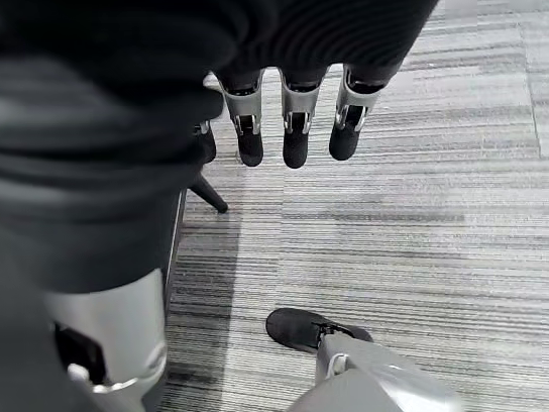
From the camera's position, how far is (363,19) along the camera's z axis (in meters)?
0.078

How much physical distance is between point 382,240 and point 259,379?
12.56 inches

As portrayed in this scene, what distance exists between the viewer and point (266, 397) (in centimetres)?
51.0

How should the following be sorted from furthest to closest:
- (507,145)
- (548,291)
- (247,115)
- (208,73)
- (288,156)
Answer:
(507,145), (548,291), (288,156), (247,115), (208,73)

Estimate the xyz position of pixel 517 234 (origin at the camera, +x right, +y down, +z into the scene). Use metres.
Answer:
(0.391, 0.048, 0.523)

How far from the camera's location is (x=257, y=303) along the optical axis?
1.844 ft

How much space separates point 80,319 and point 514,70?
2.527 ft

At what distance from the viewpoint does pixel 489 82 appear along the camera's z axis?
0.612m

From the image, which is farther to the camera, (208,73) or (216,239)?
(216,239)

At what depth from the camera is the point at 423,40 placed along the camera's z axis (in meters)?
0.665

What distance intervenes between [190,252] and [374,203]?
0.361 meters

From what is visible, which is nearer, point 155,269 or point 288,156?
point 155,269

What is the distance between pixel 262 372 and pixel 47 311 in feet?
1.297

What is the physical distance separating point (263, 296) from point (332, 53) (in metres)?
0.519

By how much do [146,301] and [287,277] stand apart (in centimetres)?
50.8

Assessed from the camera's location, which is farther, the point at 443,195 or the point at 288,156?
the point at 443,195

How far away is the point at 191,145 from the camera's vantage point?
67 mm

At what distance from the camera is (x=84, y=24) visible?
0.044 metres

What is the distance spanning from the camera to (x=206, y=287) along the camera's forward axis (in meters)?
0.590

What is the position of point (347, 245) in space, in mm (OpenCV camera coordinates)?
(130, 72, 565)

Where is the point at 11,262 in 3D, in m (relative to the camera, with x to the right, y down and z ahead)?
(-0.167, 0.036, 0.198)

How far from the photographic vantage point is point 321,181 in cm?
61.2

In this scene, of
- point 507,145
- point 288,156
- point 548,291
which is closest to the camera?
point 288,156
